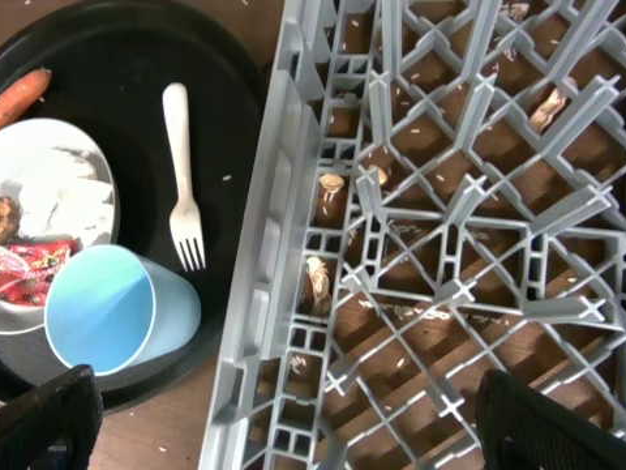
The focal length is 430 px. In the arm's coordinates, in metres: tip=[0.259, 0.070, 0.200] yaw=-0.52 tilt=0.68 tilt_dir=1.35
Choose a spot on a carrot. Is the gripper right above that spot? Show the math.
Carrot: at (3, 111)
Spot straight below the gripper: (354, 349)
Offset right in the image ≈ -0.312 m
Offset up in the image ≈ 0.209 m
Image right, in the arm's axes = (cos(yaw), sin(yaw)) = (cos(-0.52), sin(-0.52)) = (0.868, -0.497)
Image up, in the arm's axes = (-sin(yaw), cos(yaw)) = (0.497, 0.868)
Move = offset right × image right + offset up × image up = -0.312 × (0.868, -0.497) + 0.209 × (0.497, 0.868) = (-0.167, 0.336) m
Target = tip + move = (0.259, 0.070) + (-0.167, 0.336) = (0.092, 0.406) m
Length of the move = √((-0.167)² + 0.336²) = 0.375 m
Lined up (within 0.02 m)? 0.375 ≥ 0.02, so no
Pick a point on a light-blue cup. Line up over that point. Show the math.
Light-blue cup: at (121, 306)
Spot straight below the gripper: (354, 349)
Offset right in the image ≈ -0.168 m
Offset up in the image ≈ 0.030 m
Image right, in the arm's axes = (cos(yaw), sin(yaw)) = (cos(-0.52), sin(-0.52)) = (0.868, -0.497)
Image up, in the arm's axes = (-sin(yaw), cos(yaw)) = (0.497, 0.868)
Move = offset right × image right + offset up × image up = -0.168 × (0.868, -0.497) + 0.030 × (0.497, 0.868) = (-0.131, 0.110) m
Target = tip + move = (0.259, 0.070) + (-0.131, 0.110) = (0.128, 0.180) m
Length of the move = √((-0.131)² + 0.110²) = 0.171 m
Lined up to begin with (within 0.02 m)? 0.171 ≥ 0.02, so no
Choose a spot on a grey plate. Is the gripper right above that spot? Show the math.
Grey plate: at (0, 157)
Spot straight below the gripper: (354, 349)
Offset right in the image ≈ -0.317 m
Offset up in the image ≈ 0.167 m
Image right, in the arm's axes = (cos(yaw), sin(yaw)) = (cos(-0.52), sin(-0.52)) = (0.868, -0.497)
Image up, in the arm's axes = (-sin(yaw), cos(yaw)) = (0.497, 0.868)
Move = offset right × image right + offset up × image up = -0.317 × (0.868, -0.497) + 0.167 × (0.497, 0.868) = (-0.192, 0.303) m
Target = tip + move = (0.259, 0.070) + (-0.192, 0.303) = (0.067, 0.373) m
Length of the move = √((-0.192)² + 0.303²) = 0.359 m
Lined up (within 0.02 m)? 0.359 ≥ 0.02, so no
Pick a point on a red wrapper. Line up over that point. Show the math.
Red wrapper: at (8, 273)
Spot straight below the gripper: (354, 349)
Offset right in the image ≈ -0.293 m
Offset up in the image ≈ 0.059 m
Image right, in the arm's axes = (cos(yaw), sin(yaw)) = (cos(-0.52), sin(-0.52)) = (0.868, -0.497)
Image up, in the arm's axes = (-sin(yaw), cos(yaw)) = (0.497, 0.868)
Move = offset right × image right + offset up × image up = -0.293 × (0.868, -0.497) + 0.059 × (0.497, 0.868) = (-0.225, 0.197) m
Target = tip + move = (0.259, 0.070) + (-0.225, 0.197) = (0.034, 0.267) m
Length of the move = √((-0.225)² + 0.197²) = 0.299 m
Lined up to begin with (within 0.02 m)? 0.299 ≥ 0.02, so no
